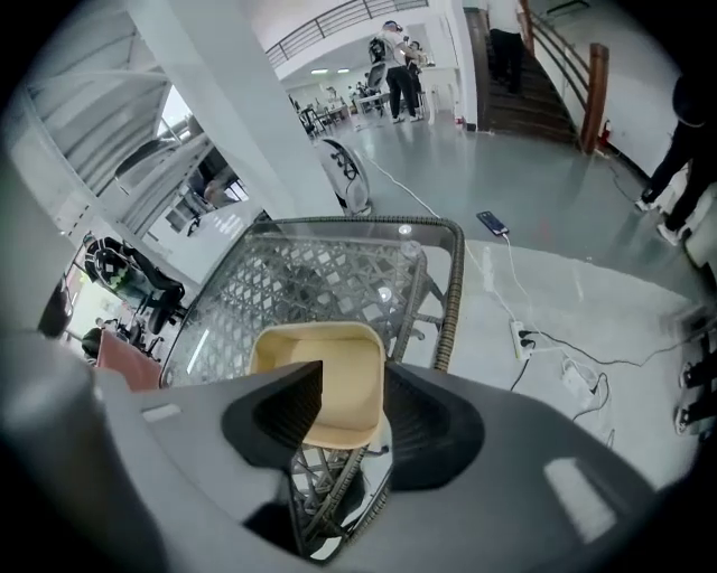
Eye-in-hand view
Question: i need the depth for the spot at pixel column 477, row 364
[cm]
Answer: 62.0 cm

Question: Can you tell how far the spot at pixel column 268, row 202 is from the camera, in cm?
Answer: 63.7 cm

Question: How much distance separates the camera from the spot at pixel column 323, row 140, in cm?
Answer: 70.6 cm

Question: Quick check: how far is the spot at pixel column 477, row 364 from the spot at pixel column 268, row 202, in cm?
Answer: 115.3 cm

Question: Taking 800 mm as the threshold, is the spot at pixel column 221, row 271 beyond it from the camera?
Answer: No

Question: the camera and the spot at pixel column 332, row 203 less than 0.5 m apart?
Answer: No

